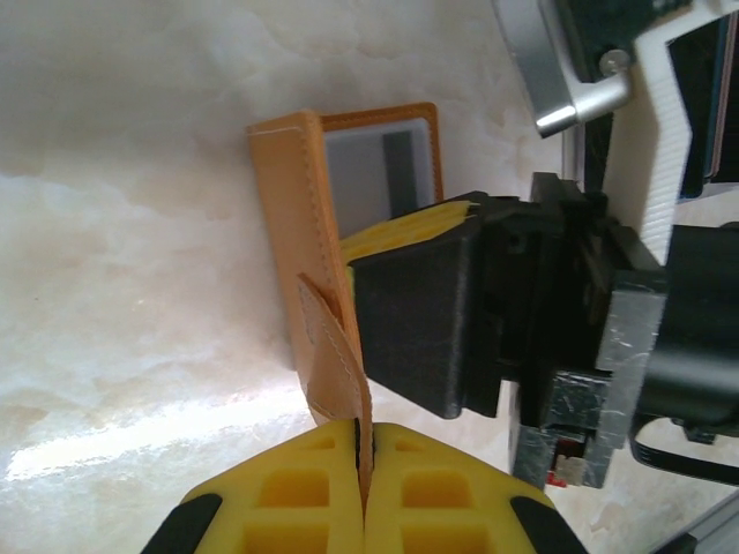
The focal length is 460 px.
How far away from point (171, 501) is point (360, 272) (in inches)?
5.03

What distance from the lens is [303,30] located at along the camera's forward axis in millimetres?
166

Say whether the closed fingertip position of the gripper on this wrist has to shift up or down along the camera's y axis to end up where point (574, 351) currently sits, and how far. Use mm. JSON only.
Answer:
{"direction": "up", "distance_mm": 18}

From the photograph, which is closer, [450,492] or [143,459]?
[450,492]

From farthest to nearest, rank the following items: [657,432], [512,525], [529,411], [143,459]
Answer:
[657,432], [143,459], [529,411], [512,525]

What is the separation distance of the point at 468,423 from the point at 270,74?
206mm

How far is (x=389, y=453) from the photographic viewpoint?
0.252 ft

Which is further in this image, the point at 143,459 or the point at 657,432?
the point at 657,432

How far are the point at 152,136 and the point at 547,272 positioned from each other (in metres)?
0.13

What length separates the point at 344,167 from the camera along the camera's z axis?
0.611 feet

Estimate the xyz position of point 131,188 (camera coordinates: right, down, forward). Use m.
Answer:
(-0.076, -0.030, 0.149)

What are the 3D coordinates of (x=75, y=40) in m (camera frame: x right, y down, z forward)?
(-0.085, -0.071, 0.133)

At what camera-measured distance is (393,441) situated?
3.19 inches

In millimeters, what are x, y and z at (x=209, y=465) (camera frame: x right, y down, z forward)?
(-62, 76, 185)

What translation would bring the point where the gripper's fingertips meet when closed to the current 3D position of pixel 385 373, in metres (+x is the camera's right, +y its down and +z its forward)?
(0.006, -0.006, 0.047)

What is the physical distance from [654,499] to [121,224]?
49.8 centimetres

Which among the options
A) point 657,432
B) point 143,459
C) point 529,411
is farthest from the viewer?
point 657,432

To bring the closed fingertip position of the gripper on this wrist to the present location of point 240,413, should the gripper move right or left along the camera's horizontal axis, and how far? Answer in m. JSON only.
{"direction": "left", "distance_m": 0.051}

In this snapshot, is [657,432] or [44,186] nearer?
[44,186]

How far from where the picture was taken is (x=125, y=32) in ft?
0.46

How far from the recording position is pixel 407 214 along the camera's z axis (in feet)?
0.56

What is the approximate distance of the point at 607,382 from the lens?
96 millimetres

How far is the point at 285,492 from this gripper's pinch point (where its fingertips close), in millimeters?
26

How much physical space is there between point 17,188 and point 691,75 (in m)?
0.28

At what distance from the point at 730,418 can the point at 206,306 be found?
16.5 cm

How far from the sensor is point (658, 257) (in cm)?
10.8

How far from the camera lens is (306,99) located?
17.2 centimetres
